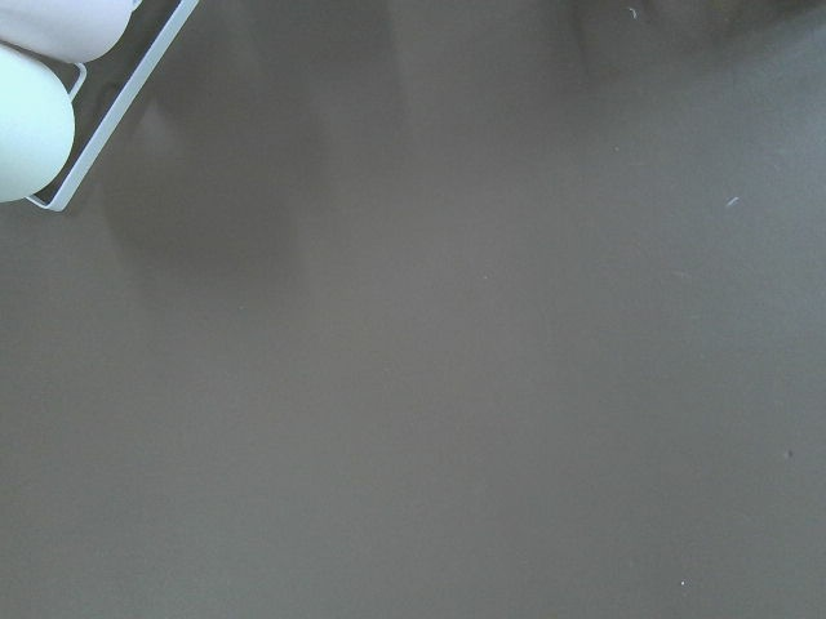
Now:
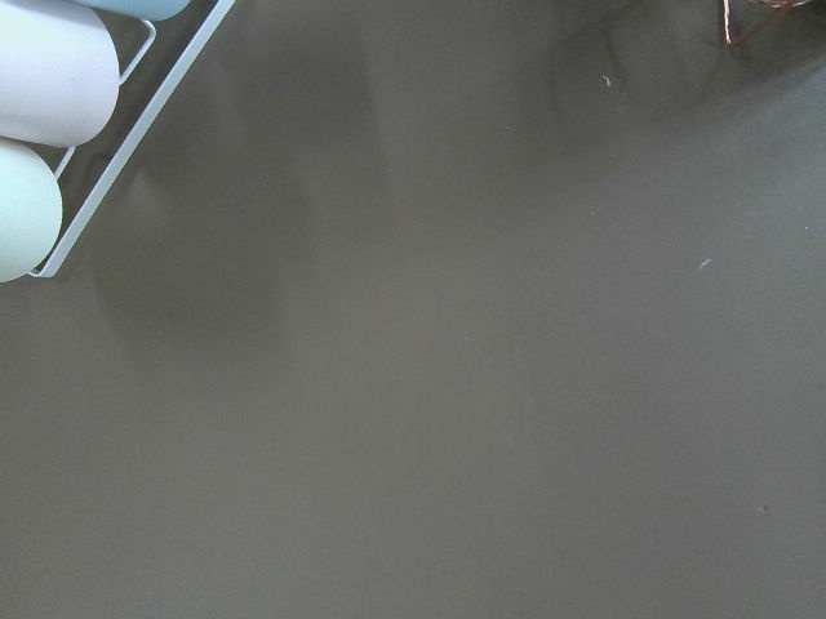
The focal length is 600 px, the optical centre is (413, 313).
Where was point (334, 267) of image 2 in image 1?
[351, 203]
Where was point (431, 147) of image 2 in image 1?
[452, 80]
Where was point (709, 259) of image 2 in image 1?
[736, 198]
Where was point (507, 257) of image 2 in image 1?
[529, 194]
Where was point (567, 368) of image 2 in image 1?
[589, 308]
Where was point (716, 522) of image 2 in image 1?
[740, 467]
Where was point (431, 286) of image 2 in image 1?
[451, 224]
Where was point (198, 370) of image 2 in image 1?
[211, 308]
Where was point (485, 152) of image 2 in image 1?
[508, 86]
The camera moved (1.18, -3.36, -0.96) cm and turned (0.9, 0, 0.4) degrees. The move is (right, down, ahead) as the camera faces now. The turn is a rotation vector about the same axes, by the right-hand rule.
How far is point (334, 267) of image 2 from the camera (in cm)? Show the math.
Match in image 1: (351, 203)
Lens distortion: small
Without the rotation = (351, 203) rotated by (-0.9, 0, -0.4) degrees = (350, 213)
Shift in y = 213 - 267 = -54 px
Pixels from centre = 213 - 313 = -100 px
Depth = (focal length * move down - pixels from centre * move ahead) / shift = (600 * (-3.36) - (-100) * (-0.96)) / (-54) = (-2016 - 96) / (-54) = -2112 / (-54) = 39.1 cm
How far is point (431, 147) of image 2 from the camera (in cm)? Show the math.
Match in image 1: (452, 80)
Lens distortion: small
Without the rotation = (452, 80) rotated by (-0.9, 0, -0.4) degrees = (450, 91)
Shift in y = 91 - 147 = -56 px
Pixels from centre = 91 - 313 = -222 px
Depth = (focal length * move down - pixels from centre * move ahead) / shift = (600 * (-3.36) - (-222) * (-0.96)) / (-56) = (-2016 - 213.12) / (-56) = -2229.12 / (-56) = 39.8 cm
